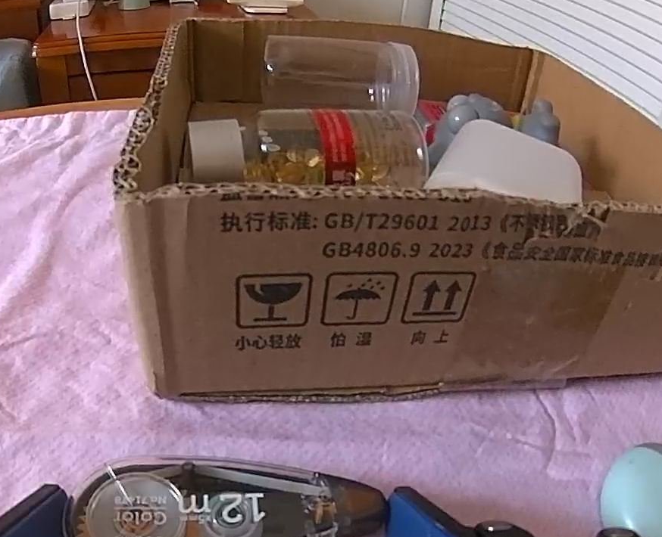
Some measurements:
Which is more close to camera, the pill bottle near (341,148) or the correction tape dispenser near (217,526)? the correction tape dispenser
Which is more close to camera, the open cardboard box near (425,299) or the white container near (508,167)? the open cardboard box
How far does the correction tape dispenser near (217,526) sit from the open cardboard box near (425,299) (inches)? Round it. About 3 in.
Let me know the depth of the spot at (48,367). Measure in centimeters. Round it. About 18 cm.
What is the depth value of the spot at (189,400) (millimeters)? It's 173 mm away.
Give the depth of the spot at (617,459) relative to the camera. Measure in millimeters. Close to 167 mm.
